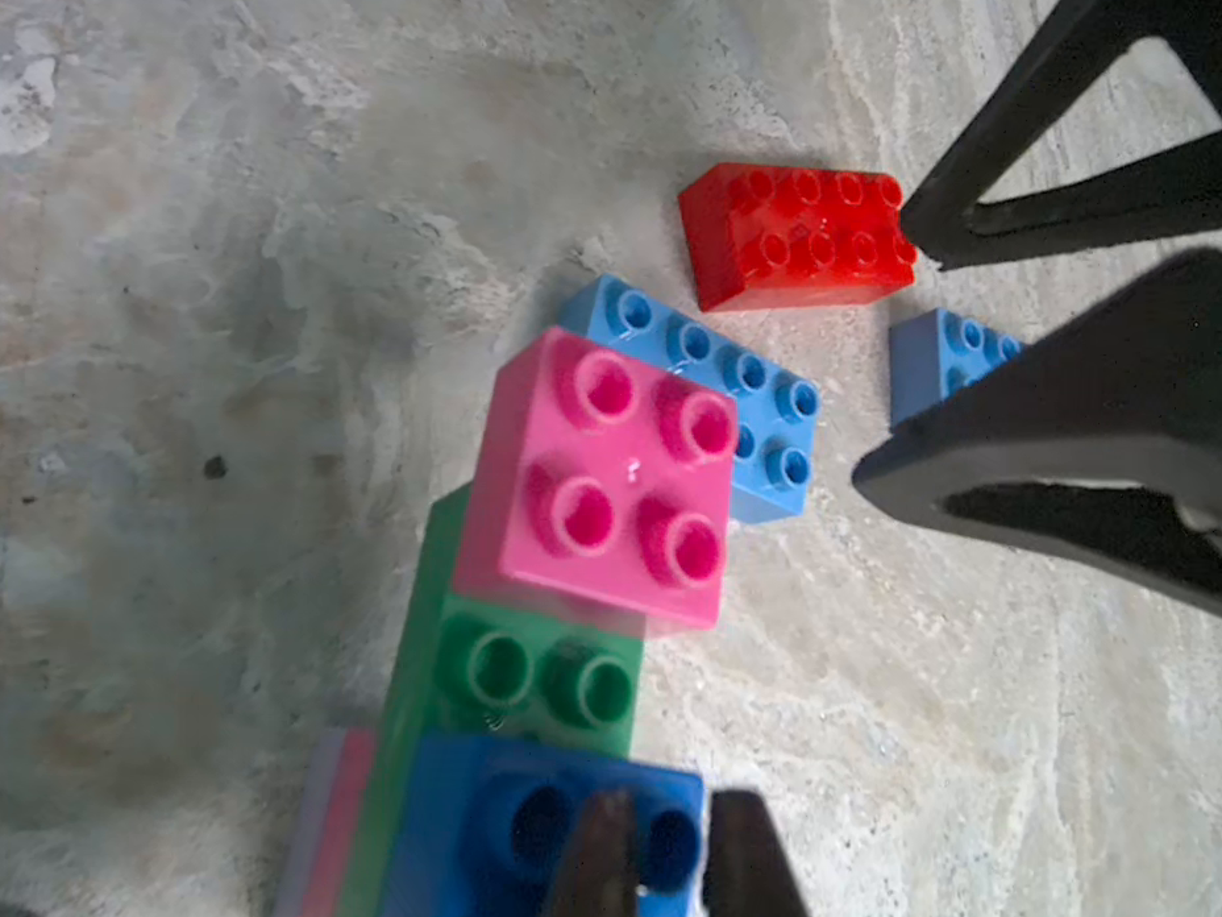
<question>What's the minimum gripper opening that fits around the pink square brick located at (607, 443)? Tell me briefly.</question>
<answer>The pink square brick located at (607, 443) measures 32 millimeters across.</answer>
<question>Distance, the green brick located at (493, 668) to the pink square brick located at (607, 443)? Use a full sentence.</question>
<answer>In the real scene, the green brick located at (493, 668) and the pink square brick located at (607, 443) are separated by 29 millimeters, point to point.</answer>
